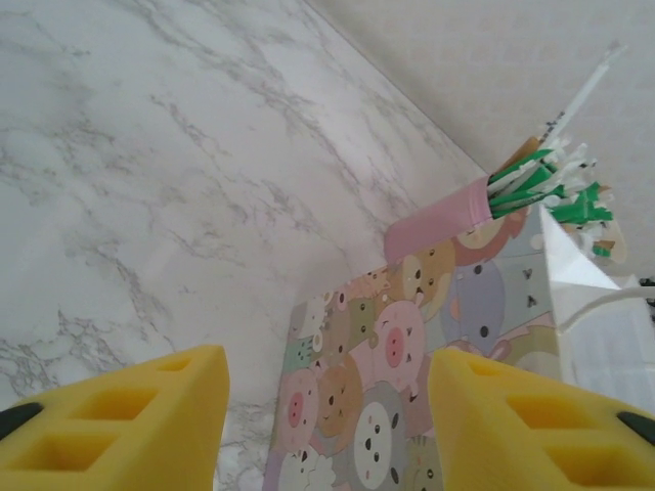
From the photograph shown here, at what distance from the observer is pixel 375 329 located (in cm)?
29.3

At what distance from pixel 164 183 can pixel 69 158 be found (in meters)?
0.080

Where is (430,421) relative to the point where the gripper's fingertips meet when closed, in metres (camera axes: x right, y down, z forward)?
(0.057, 0.069, 0.125)

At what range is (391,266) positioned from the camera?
29.9cm

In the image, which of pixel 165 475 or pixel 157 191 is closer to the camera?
pixel 165 475

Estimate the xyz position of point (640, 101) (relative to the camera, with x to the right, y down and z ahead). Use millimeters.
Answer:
(473, -215, 594)

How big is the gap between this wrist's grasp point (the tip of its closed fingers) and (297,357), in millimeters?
290

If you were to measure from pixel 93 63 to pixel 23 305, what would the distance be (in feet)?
0.778

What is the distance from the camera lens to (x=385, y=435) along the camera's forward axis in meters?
0.249

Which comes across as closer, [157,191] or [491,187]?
[157,191]

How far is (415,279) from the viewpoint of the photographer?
27.3cm

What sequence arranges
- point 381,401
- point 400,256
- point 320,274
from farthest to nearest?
point 400,256 → point 320,274 → point 381,401

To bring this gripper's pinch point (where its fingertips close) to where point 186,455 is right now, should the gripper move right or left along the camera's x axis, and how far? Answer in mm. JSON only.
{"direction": "left", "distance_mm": 26}

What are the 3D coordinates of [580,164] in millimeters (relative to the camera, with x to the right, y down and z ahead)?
(269, -85, 417)

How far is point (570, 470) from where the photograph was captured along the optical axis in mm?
58

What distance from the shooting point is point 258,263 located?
1.349 feet

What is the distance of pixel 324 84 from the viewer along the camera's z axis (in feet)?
1.862

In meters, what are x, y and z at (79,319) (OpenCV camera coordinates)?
(-0.190, 0.058, 0.305)

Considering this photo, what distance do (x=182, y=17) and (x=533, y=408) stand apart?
1.735ft

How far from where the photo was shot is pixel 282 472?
12.94 inches

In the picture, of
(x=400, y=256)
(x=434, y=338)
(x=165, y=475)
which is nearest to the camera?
(x=165, y=475)

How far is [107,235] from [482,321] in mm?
301

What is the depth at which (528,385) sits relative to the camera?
7.2 cm

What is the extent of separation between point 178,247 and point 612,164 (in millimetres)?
724

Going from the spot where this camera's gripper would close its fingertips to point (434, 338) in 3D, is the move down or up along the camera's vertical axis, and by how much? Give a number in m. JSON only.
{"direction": "down", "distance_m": 0.026}

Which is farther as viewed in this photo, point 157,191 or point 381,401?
point 157,191

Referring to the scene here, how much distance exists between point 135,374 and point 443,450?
0.066 meters
